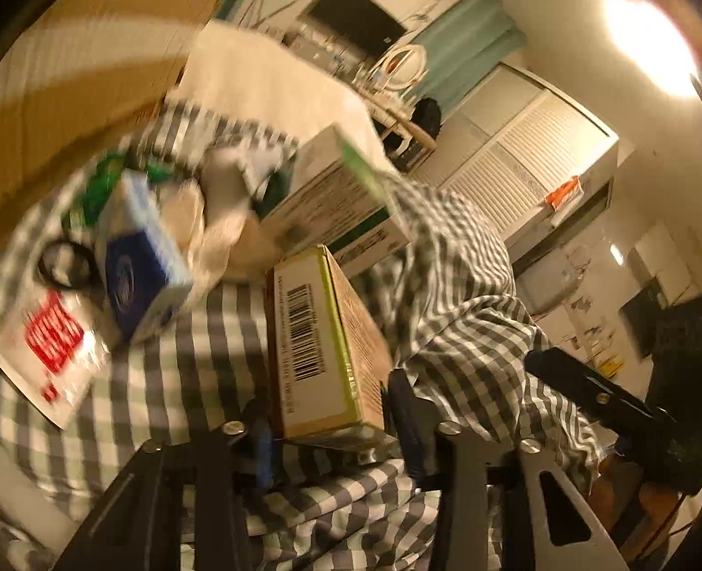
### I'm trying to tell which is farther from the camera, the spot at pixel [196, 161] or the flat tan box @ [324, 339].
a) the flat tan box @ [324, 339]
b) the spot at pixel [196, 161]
b

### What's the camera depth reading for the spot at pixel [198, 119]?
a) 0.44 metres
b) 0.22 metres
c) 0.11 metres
b

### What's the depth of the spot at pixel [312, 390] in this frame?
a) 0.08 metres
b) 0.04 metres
a

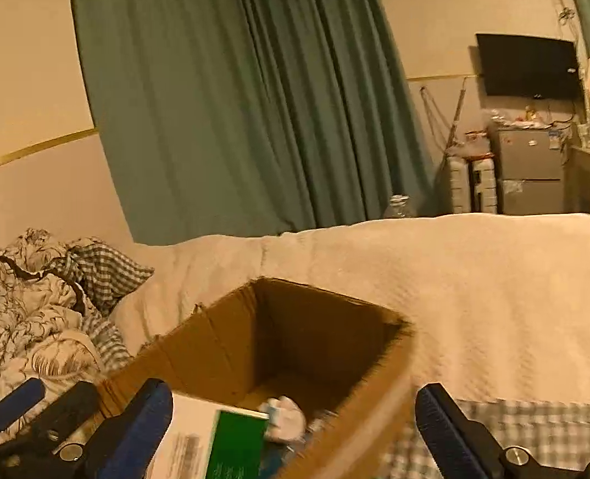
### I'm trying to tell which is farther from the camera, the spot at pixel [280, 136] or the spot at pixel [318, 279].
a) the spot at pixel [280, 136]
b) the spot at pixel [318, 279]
a

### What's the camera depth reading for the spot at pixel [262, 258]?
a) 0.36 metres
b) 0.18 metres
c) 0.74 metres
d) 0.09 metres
c

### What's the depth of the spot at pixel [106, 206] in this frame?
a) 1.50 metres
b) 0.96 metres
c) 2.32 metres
b

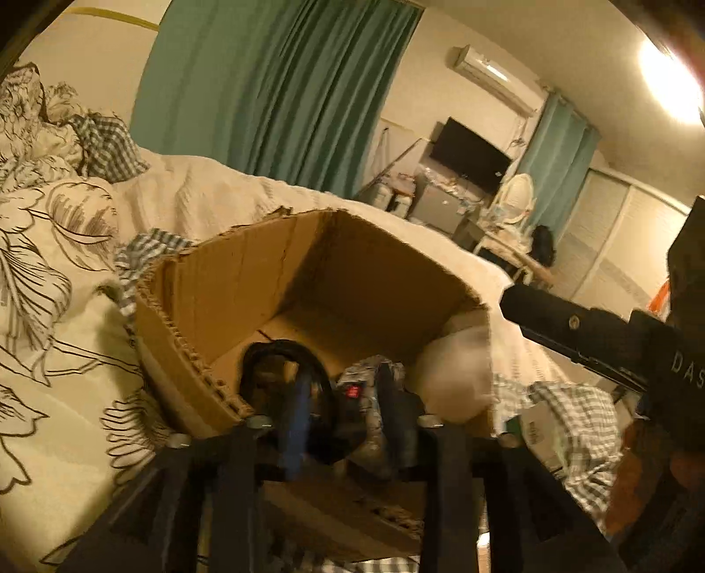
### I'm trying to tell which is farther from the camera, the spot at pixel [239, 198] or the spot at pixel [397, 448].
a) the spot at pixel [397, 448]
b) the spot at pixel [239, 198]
b

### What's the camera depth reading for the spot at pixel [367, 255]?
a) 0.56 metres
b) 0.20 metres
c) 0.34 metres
c

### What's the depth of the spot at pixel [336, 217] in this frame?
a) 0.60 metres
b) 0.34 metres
b

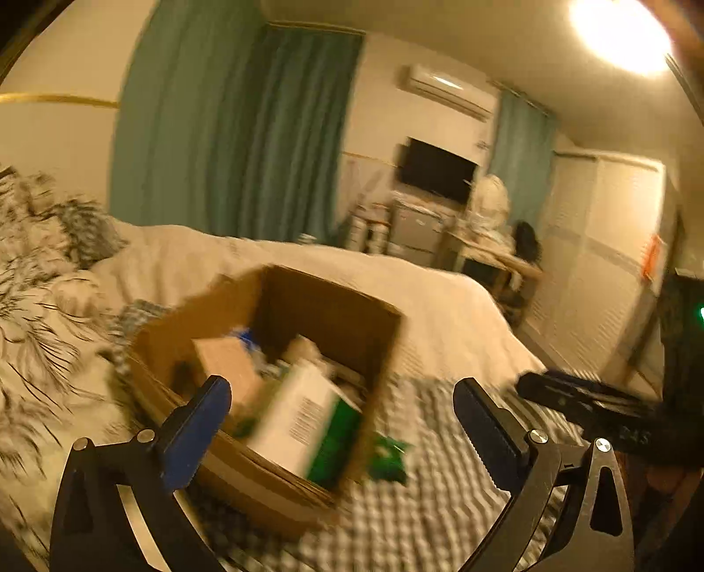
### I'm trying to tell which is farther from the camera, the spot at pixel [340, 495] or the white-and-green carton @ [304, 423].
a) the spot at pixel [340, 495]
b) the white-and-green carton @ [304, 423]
b

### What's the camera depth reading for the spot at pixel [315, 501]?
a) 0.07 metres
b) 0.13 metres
b

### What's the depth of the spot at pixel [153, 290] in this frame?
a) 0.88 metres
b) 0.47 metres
b

